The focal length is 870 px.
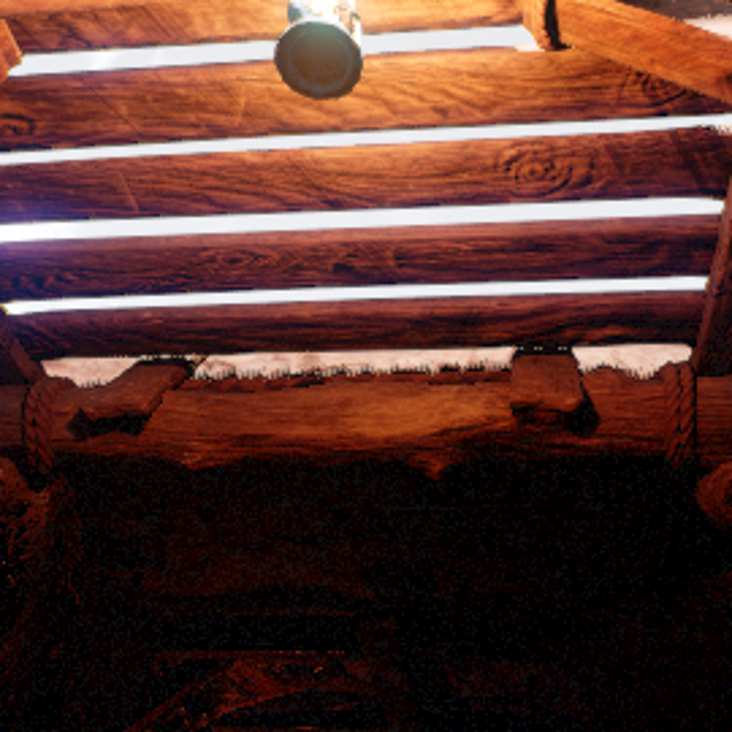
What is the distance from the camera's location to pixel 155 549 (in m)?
5.94

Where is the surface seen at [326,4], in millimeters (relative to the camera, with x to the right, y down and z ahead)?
(-110, -1059, 2547)

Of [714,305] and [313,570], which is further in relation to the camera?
[313,570]

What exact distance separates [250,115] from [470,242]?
111 centimetres

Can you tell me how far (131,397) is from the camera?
14.3 ft

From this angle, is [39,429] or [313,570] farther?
[313,570]

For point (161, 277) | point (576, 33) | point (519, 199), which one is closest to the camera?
point (576, 33)

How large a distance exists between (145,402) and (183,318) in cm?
48

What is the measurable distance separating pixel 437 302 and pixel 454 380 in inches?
21.7

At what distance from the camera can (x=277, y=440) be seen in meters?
4.33

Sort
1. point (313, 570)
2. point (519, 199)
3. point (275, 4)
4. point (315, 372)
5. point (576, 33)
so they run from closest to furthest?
point (576, 33) → point (275, 4) → point (519, 199) → point (315, 372) → point (313, 570)

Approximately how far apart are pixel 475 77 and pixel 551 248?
36.4 inches

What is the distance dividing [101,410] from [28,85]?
156 cm

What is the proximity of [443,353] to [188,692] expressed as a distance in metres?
3.74

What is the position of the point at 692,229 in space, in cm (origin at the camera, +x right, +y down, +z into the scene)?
(144, -60, 375)

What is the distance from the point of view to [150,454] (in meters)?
4.45

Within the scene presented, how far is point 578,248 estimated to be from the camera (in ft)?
12.7

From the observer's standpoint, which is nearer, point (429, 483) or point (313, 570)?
point (429, 483)

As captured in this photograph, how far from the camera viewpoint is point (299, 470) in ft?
14.5

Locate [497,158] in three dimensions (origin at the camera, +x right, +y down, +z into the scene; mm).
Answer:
(550, -860, 3570)

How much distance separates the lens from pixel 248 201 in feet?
12.7

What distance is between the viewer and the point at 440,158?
3.60 meters

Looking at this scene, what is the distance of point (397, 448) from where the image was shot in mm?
4274
